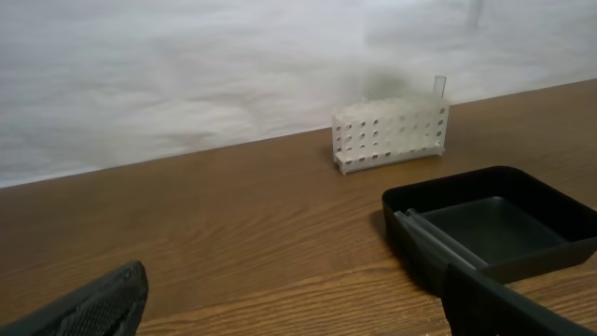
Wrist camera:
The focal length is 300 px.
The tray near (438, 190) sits 15 inches from the camera.
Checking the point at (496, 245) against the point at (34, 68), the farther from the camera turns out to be the point at (34, 68).
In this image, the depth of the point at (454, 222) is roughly 14 inches.
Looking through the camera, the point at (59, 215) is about 19 inches away.
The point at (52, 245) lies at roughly 16 inches from the camera.
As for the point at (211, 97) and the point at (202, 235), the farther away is the point at (211, 97).
